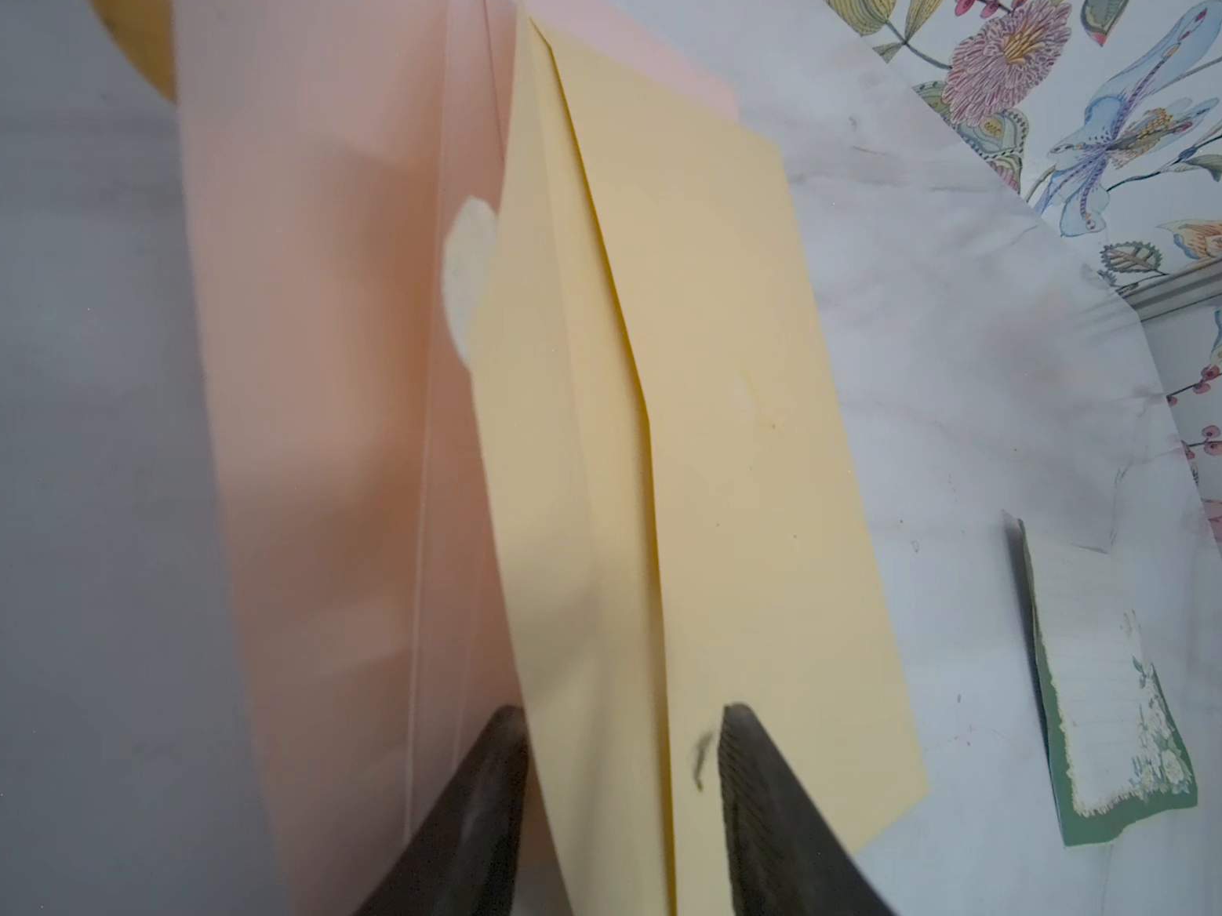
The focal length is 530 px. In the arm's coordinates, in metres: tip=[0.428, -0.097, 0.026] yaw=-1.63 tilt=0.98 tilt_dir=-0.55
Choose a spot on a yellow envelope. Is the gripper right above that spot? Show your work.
Yellow envelope: at (693, 594)
Going straight down, the gripper lands at: (596, 731)
Offset right in the image ~ 0.026 m
Offset up in the image ~ 0.026 m
Image right, in the arm's axes = (cos(yaw), sin(yaw)) = (cos(-1.63), sin(-1.63)) = (-0.059, -0.998)
Image up, in the arm's axes = (-sin(yaw), cos(yaw)) = (0.998, -0.059)
Move = offset right * image right + offset up * image up = 0.026 * (-0.059, -0.998) + 0.026 * (0.998, -0.059) = (0.024, -0.027) m
Target = tip + move = (0.428, -0.097) + (0.024, -0.027) = (0.452, -0.124) m
Distance to move = sqrt(0.024**2 + (-0.027)**2) = 0.036 m
Lined up (within 0.02 m)? 0.036 >= 0.02, so no
